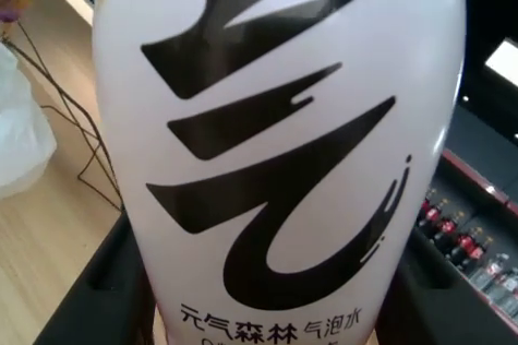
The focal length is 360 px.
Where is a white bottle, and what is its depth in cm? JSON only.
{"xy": [275, 98], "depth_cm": 5.2}
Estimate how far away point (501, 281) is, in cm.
202.0
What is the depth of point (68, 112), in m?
0.568
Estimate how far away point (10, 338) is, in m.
0.232
